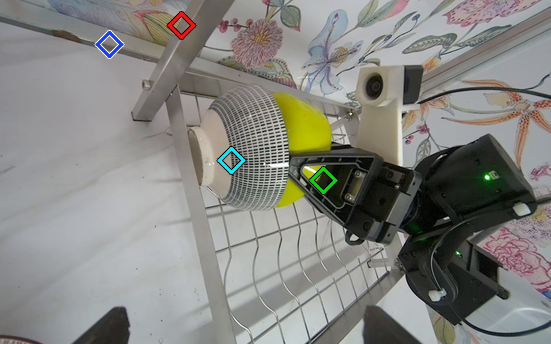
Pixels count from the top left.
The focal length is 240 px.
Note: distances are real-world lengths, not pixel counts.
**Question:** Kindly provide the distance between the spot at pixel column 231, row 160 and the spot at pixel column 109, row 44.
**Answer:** 8.7 inches

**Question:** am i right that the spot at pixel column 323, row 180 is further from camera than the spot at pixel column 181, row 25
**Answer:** Yes

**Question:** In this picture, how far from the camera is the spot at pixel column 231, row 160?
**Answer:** 7.4 inches

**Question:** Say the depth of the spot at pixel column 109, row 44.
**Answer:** 10.6 inches

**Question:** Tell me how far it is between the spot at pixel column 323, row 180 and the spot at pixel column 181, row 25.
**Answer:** 6.5 inches

